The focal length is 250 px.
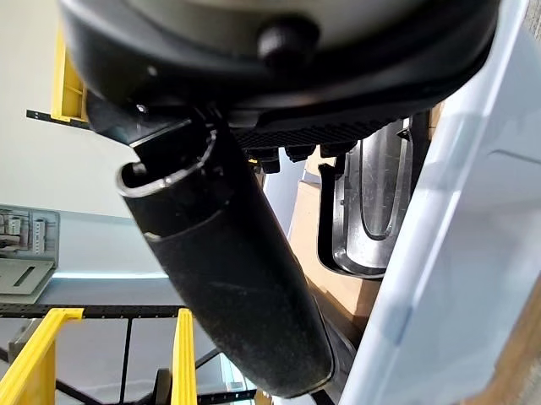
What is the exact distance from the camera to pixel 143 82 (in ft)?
0.160

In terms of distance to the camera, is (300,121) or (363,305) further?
(363,305)

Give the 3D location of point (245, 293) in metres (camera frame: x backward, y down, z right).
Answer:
(-0.070, 0.022, -0.006)

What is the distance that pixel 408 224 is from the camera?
203 mm

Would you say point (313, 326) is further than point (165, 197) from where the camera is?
Yes

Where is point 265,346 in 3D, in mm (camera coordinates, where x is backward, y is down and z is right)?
(-79, 42, -1)

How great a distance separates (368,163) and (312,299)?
324mm

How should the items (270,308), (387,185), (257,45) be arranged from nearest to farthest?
(257,45) < (270,308) < (387,185)

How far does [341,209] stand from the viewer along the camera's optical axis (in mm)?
402

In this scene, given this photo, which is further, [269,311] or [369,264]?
[369,264]

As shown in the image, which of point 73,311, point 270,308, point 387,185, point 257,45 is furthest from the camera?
point 73,311

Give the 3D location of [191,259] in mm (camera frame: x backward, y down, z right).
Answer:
(-63, 12, -19)

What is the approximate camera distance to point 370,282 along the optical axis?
0.364 metres

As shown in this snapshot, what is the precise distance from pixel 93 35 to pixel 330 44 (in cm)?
4.1

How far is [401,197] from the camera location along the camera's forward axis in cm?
32.2

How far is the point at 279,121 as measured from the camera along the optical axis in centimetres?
6.1

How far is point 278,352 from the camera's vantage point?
0.266ft

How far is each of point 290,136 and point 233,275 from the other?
0.042m

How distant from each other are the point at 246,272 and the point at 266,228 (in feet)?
0.042

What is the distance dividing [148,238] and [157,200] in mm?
11

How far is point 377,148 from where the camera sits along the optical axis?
1.165 ft

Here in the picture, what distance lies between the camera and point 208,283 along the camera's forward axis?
6.7 centimetres
